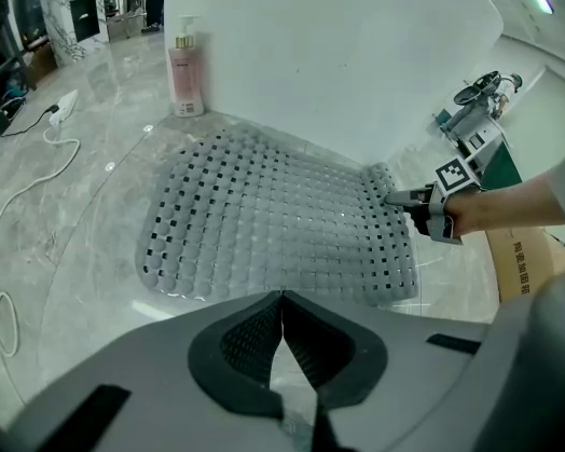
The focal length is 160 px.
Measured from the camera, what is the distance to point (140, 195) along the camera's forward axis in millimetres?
249

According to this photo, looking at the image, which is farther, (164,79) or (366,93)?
(164,79)

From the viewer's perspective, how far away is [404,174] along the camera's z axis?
1.815 ft

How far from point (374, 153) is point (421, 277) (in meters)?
0.383

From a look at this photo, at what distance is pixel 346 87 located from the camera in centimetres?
28.4

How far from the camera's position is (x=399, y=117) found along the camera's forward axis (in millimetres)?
311

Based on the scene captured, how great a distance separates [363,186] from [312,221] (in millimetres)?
234

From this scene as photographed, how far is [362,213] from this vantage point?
1.238 ft

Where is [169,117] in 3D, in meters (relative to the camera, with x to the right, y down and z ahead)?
(-0.311, -0.297, 0.336)

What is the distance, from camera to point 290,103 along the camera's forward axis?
0.343m

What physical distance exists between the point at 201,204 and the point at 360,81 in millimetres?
418

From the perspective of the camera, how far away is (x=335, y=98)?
313 millimetres

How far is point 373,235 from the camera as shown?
34.6cm

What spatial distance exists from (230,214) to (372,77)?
41.5 centimetres

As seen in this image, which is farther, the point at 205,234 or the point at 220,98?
the point at 220,98

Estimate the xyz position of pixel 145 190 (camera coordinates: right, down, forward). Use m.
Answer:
(-0.268, -0.065, 0.255)

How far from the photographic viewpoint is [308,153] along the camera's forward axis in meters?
0.417

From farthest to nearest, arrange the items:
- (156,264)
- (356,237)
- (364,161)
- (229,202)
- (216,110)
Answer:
(364,161) → (216,110) → (356,237) → (229,202) → (156,264)

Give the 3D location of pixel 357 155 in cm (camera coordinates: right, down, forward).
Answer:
(23.1, -21.2, 44.8)

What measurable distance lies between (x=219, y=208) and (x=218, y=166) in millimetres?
89

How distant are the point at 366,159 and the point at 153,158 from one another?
1.884 feet

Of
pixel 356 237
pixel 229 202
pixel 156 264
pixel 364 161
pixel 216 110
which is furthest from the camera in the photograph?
pixel 364 161

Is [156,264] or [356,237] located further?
[356,237]
